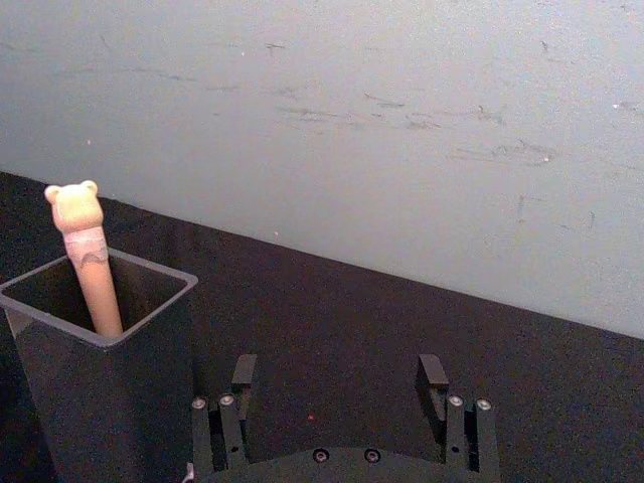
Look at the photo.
As for the spot at (538, 114) and the spot at (340, 139), the farther away is the spot at (340, 139).
Taking depth into account, the spot at (443, 231) and the spot at (271, 64) are 9.9 inches apart.
The picture puts the spot at (443, 231) at a depth of 16.4 inches.
Seen from the camera, the spot at (583, 380) lies at a depth of 12.7 inches.
Depth comparison of the spot at (616, 216) and the spot at (271, 64): the farther is the spot at (271, 64).
The vector from the spot at (405, 194) to the spot at (340, 139) has a length of 3.5 inches.
Seen from the camera, the spot at (405, 194) lies at a depth of 16.3 inches.
